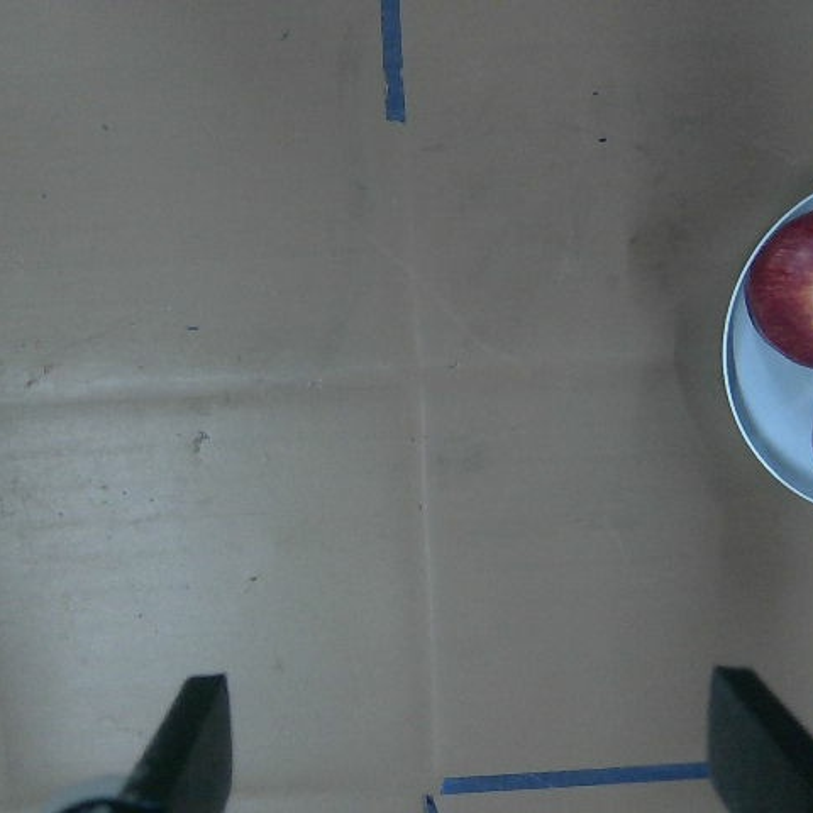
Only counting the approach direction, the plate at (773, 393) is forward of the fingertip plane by 268 mm.
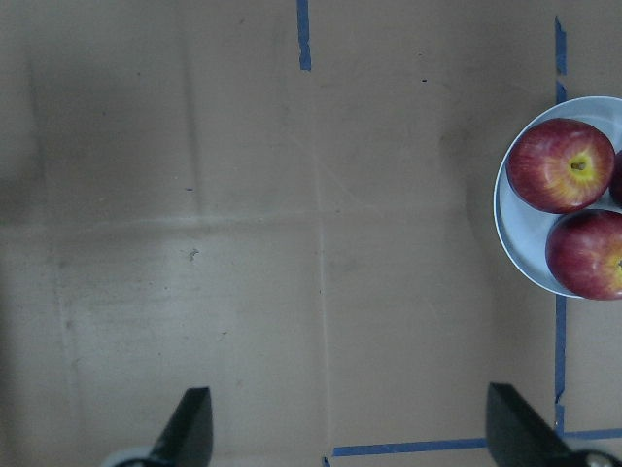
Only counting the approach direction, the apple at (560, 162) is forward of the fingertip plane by 206 mm.
